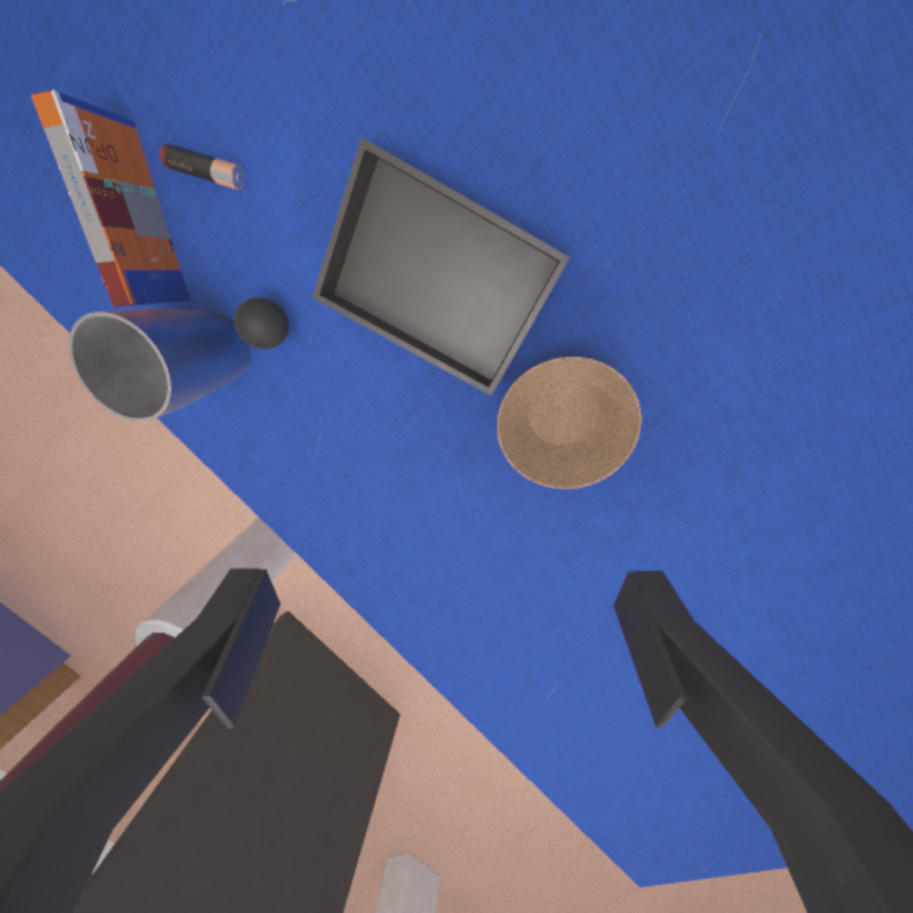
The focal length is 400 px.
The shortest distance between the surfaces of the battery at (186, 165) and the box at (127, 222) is 2.1 cm.
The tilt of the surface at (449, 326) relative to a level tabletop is 0 deg.
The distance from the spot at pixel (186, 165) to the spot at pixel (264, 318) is 10.5 cm.
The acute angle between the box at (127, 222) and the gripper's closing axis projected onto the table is 85 deg.
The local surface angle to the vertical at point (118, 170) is 0 deg.
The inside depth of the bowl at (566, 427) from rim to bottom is 3.0 cm.
